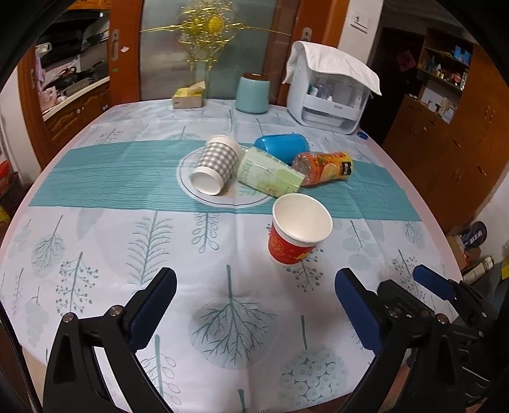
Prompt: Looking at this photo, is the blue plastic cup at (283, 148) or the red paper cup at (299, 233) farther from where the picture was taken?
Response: The blue plastic cup

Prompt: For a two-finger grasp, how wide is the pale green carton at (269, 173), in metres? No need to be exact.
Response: Around 0.06 metres

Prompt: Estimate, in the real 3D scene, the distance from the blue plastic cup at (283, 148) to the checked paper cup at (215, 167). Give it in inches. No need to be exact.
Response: Around 6 inches

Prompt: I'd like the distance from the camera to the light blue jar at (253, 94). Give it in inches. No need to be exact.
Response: Around 21 inches

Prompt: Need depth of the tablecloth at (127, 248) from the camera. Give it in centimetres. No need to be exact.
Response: Around 23 centimetres

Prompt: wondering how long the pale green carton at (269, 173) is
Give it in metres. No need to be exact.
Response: Around 0.10 metres

